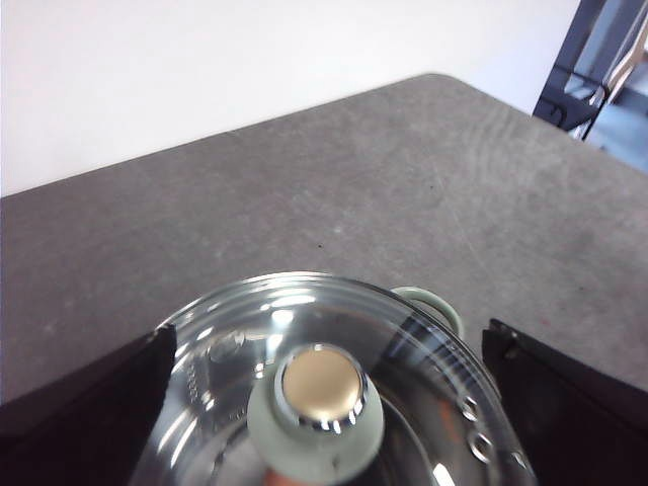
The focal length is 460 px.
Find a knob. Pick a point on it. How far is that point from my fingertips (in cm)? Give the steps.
Where the fingertips would meet: pixel (331, 336), depth: about 13.3 cm
Knob: pixel (318, 411), depth: about 21.7 cm
Forward = object depth - fingertip depth = 21.7 - 13.3 = 8.4 cm
Right of the fingertips: about -0.6 cm
Down from the fingertips: about 5.2 cm
Straight-line distance = sqrt(forward^2 + right^2 + down^2) = sqrt(8.4^2 + (-0.6)^2 + 5.2^2) = 9.9 cm
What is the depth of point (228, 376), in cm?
32.1
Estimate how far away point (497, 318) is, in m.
0.52
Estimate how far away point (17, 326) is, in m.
0.45
